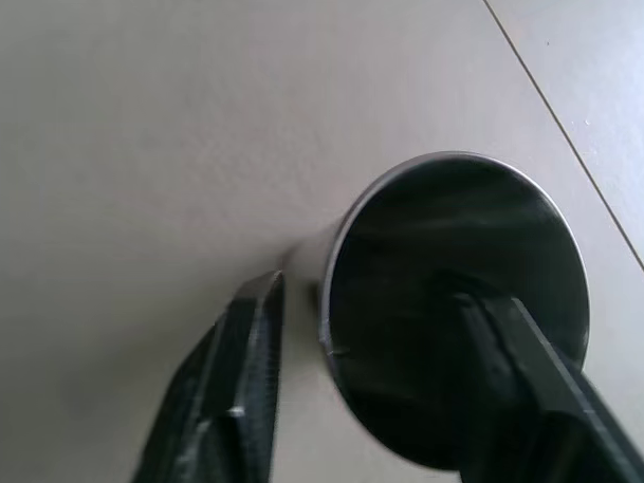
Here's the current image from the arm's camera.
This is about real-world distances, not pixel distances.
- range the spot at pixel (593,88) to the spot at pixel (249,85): 18 centimetres
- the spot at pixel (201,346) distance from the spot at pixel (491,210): 7 centimetres
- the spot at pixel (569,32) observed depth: 22 centimetres
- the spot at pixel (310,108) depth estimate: 16 centimetres
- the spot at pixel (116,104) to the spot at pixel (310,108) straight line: 7 centimetres
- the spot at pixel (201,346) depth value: 7 centimetres
